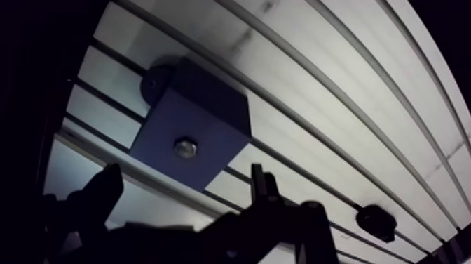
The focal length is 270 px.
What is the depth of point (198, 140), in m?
0.208
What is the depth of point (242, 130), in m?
0.206
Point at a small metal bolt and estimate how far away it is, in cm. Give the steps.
Position in the image: (185, 147)
Edges: (174, 147), (197, 147)
Size in pixels = 197 - 174 = 23 px
Actual size: about 1.8 cm
Distance = focal length * actual size / size in pixels = 270 * 1.8 / 23 = 21.1 cm
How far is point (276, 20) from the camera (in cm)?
21.8
